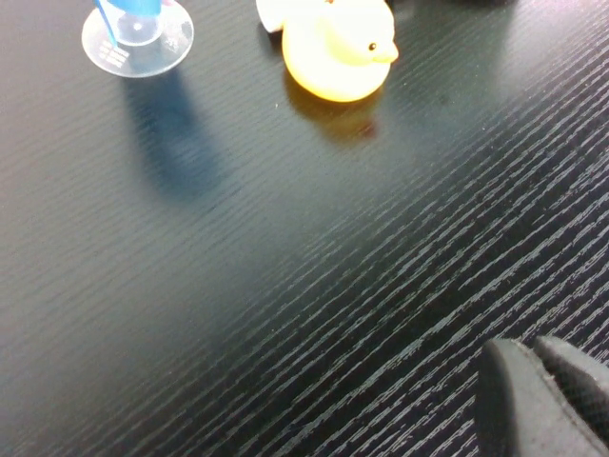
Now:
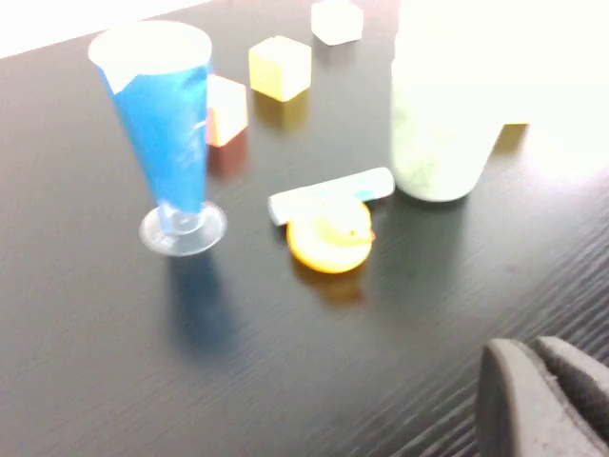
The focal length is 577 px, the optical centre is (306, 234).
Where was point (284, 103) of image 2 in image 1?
out of view
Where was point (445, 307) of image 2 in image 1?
[485, 146]
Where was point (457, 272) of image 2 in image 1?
[502, 97]
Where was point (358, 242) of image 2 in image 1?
[376, 60]
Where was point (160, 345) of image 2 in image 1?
[117, 202]
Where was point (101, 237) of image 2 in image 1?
[29, 51]
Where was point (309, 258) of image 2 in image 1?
[310, 82]
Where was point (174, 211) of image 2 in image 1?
[123, 13]
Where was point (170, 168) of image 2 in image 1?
out of view
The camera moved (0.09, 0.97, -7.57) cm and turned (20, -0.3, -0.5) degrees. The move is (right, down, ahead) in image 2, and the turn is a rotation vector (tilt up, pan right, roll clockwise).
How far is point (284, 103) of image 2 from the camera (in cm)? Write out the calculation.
In image 1: out of view, so can't triangulate
Depth by eye ≈ 48.0 cm
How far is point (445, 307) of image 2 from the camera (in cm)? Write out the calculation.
In image 1: (485, 146)
Lens distortion: small
With the camera's turn undone = (485, 146) rotated by (-20, 0.3, 0.5) degrees = (490, 351)
Shift in x = 490 - 445 = 45 px
Pixels from centre = 490 - 306 = 184 px
Depth = (focal length × move right - pixels from centre × move ahead) / shift = (577 × 0.09 - 184 × (-7.57)) / 45 = (51.93 - (-1392.88)) / 45 = 1444.81 / 45 = 32.1 cm
